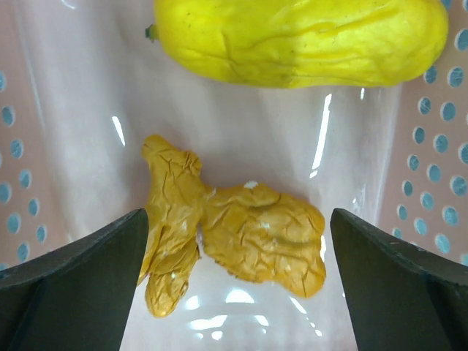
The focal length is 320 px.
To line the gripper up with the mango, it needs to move 0.8 in right.
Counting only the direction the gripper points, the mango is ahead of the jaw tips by 1.2 in.
